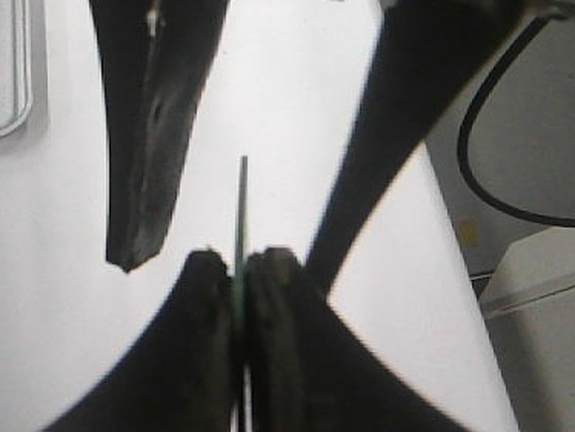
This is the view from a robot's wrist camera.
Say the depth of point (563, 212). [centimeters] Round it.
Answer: Depth: 114 cm.
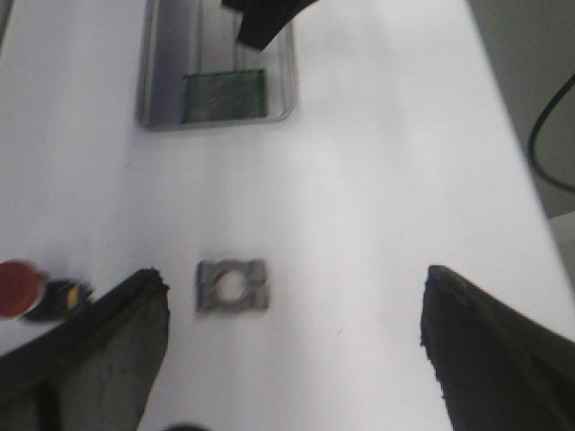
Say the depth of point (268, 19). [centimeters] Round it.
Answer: Depth: 33 cm.
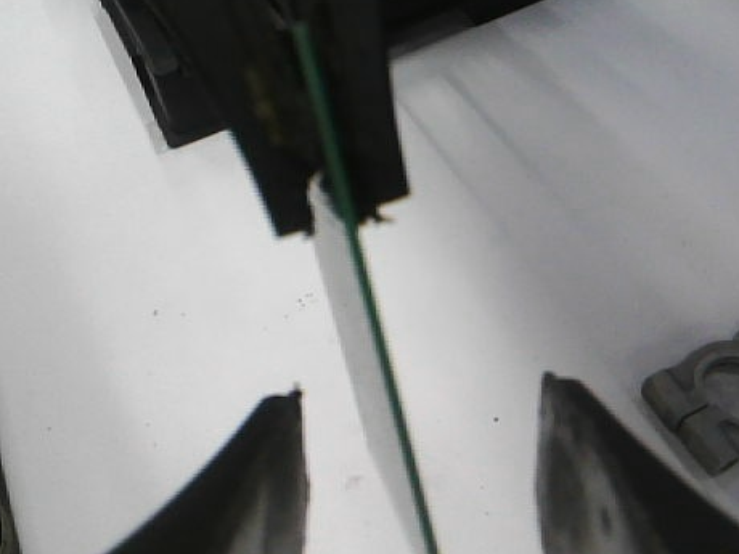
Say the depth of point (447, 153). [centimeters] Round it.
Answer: Depth: 37 cm.
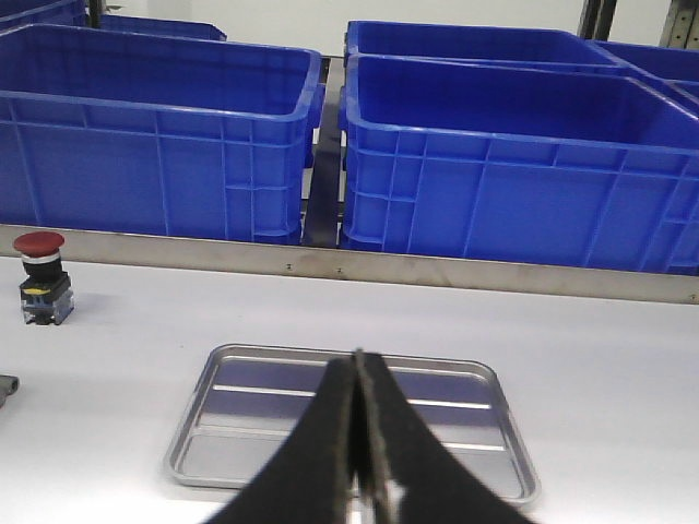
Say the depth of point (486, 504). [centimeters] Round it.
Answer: Depth: 6 cm.
